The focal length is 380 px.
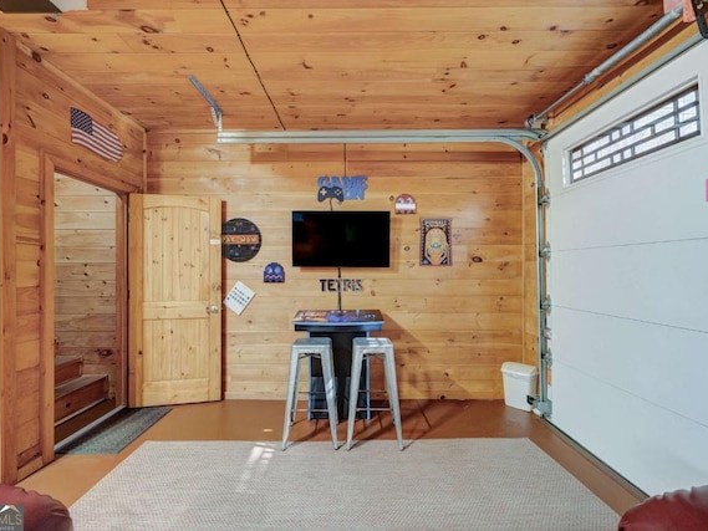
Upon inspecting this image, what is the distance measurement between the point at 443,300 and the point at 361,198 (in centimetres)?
135

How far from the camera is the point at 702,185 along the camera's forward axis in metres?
1.93

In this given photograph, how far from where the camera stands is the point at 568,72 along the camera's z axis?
9.11 feet

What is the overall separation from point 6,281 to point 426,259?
10.9ft

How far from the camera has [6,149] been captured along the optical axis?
7.40 feet

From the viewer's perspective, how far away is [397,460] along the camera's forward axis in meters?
2.69

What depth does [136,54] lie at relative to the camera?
246 centimetres

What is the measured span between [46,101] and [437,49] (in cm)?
268

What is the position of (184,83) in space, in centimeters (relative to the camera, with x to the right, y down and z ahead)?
(-130, -139, 288)

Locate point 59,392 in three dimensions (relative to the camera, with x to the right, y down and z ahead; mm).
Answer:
(-2656, 1141, 3346)

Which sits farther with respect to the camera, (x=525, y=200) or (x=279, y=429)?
(x=525, y=200)

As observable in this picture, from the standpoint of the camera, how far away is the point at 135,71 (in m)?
2.69

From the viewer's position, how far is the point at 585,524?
6.74ft

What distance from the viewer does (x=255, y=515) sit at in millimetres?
2081

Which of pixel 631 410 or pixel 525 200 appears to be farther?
pixel 525 200

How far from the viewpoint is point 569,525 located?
2042 mm

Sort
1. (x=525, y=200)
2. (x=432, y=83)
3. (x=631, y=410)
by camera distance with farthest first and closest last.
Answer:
(x=525, y=200)
(x=432, y=83)
(x=631, y=410)

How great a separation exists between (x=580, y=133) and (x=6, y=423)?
434 centimetres

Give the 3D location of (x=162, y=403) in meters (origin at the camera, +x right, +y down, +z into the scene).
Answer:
(-1.88, 1.35, 3.67)

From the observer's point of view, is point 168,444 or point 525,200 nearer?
point 168,444

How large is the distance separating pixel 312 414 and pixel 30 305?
7.52 ft

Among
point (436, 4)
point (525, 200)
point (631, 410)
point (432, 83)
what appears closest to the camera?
point (436, 4)

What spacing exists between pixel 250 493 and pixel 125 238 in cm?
268
